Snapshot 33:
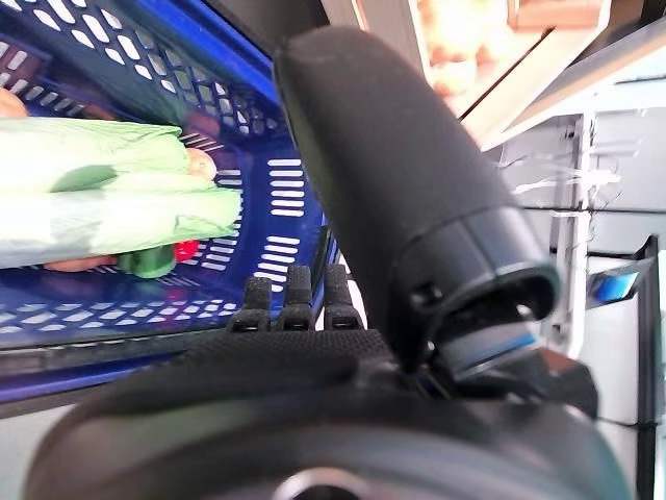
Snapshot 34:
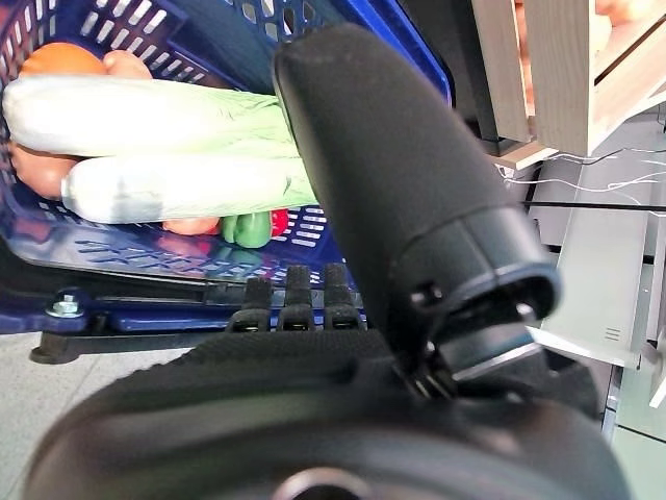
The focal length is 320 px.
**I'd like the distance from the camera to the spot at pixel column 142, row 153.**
31 centimetres

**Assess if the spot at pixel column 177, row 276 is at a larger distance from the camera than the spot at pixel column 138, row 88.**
no

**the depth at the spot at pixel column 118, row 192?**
29 centimetres

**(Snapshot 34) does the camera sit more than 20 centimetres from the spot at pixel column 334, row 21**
yes

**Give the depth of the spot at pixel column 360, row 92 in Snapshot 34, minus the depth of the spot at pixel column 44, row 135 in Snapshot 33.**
-24 centimetres

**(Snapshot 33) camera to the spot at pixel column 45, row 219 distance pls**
31 centimetres

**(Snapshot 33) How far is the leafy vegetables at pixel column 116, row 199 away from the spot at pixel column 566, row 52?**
62 centimetres

